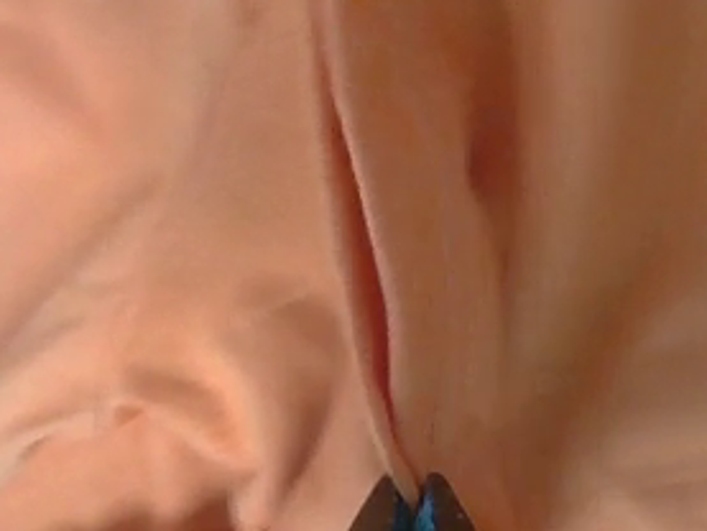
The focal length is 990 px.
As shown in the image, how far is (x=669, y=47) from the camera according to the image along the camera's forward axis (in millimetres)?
125

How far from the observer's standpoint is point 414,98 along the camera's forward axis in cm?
14.2

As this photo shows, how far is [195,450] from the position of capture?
7.50 inches

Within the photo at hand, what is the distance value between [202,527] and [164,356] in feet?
0.15

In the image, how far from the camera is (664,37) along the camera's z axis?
0.12m

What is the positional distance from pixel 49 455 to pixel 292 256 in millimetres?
83

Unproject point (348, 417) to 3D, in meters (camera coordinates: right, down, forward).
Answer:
(-0.001, 0.026, 0.167)

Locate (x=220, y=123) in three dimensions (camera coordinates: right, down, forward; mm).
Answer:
(-20, -21, 156)

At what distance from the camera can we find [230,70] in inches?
6.00

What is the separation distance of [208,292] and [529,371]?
2.19 inches

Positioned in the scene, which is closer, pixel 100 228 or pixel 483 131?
pixel 483 131

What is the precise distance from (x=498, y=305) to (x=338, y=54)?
4.3cm

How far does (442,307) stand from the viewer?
14.9 centimetres

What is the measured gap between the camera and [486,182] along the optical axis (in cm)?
14.4

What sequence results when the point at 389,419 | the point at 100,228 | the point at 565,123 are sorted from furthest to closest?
the point at 100,228 → the point at 389,419 → the point at 565,123

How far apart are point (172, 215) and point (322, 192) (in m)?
0.03

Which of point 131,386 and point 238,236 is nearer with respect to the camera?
point 238,236

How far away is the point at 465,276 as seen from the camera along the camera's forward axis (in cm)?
14.8

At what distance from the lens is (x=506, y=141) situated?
140mm

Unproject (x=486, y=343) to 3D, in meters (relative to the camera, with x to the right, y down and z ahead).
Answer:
(0.020, 0.012, 0.150)

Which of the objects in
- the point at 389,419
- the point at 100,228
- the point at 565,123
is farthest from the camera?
the point at 100,228

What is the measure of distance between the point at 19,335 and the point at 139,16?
0.229 ft

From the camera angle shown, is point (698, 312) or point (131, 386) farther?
point (131, 386)
